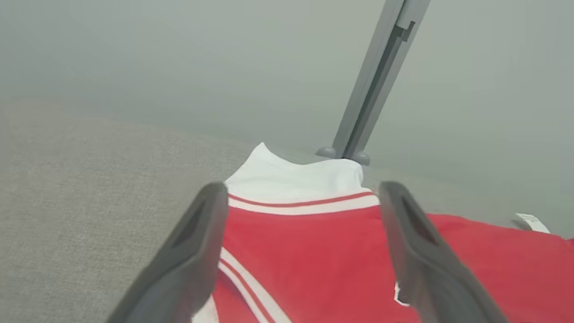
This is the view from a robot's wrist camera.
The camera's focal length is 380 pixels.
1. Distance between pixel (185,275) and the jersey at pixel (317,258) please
About 0.205 m.
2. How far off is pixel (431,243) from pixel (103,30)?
0.638 m or so.
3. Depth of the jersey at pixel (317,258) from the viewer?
It's about 0.271 m away.
